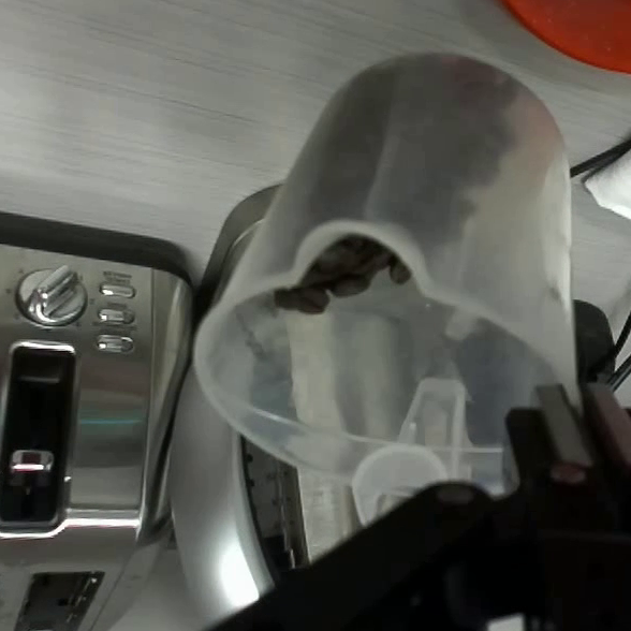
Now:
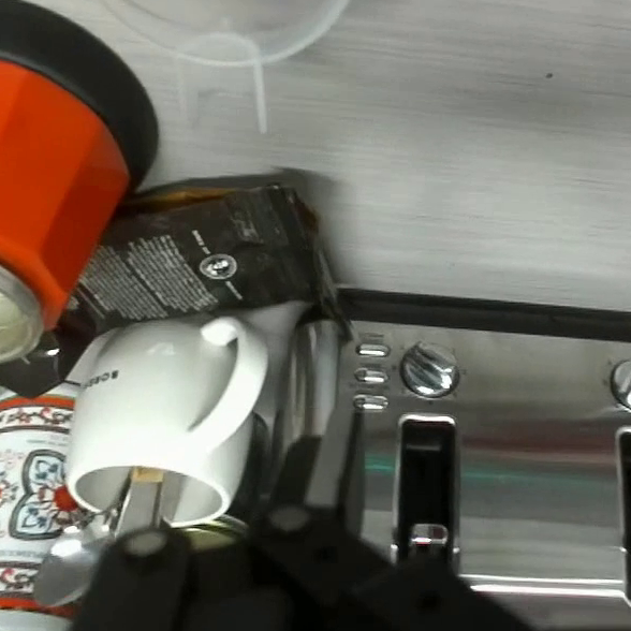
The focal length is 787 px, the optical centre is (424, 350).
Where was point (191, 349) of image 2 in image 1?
out of view
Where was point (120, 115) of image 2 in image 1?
out of view
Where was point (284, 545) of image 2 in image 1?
on the gripper
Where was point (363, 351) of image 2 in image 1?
out of view
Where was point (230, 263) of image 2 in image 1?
out of view
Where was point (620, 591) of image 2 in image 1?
out of view
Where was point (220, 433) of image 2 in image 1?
out of view
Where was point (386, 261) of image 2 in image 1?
out of view
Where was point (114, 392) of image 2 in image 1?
out of view
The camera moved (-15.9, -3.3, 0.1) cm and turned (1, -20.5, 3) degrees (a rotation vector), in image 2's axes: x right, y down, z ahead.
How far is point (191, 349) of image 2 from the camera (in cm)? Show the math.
Same point in image 1: out of view, so can't triangulate
Depth by eye ≈ 42.6 cm
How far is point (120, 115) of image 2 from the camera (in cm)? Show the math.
Same point in image 1: out of view, so can't triangulate
Depth by eye ≈ 33.7 cm
